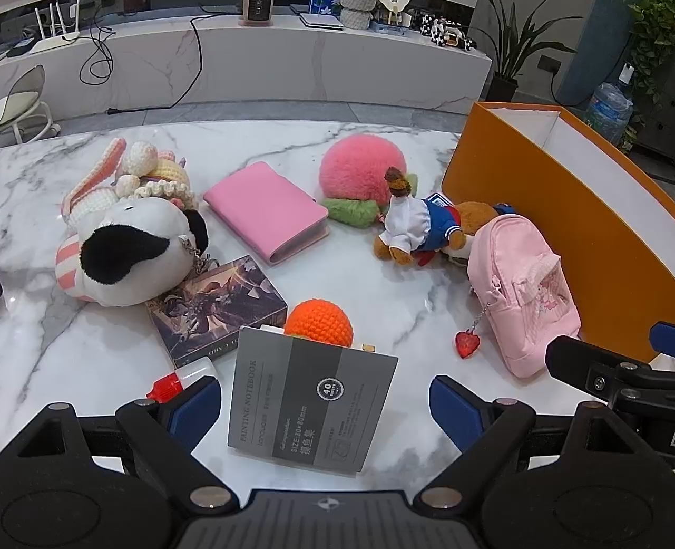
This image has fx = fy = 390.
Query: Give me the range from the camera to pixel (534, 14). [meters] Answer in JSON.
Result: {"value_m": 1.47}
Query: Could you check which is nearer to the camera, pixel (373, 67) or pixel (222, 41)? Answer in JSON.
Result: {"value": "pixel (222, 41)"}
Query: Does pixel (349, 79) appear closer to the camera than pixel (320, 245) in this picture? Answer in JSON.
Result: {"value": false}
